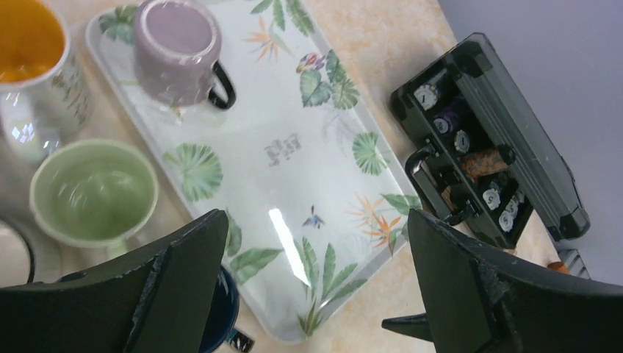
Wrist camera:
To swap the white mug at (46, 108) and the navy mug at (221, 334), which way should someone at the camera slide the navy mug at (221, 334), left or right?

Left.

Which direction, right or left from the camera's perspective, does the navy mug at (221, 334) travel if someone pushes it directly away from the white mug at (46, 108)?

Right.

